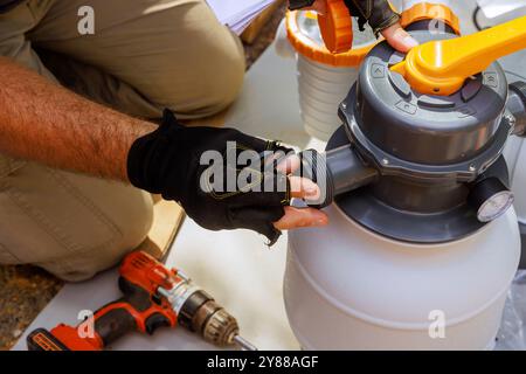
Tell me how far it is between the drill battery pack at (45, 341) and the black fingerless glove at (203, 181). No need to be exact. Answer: about 35cm
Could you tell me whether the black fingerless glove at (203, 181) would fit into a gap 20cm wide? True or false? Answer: true
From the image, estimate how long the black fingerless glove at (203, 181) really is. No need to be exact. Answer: about 15cm
